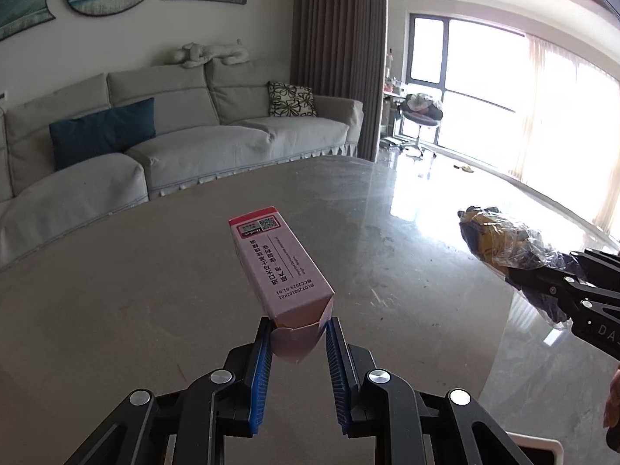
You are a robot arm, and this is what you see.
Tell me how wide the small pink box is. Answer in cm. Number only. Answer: 2.9
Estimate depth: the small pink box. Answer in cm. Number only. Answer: 11.1
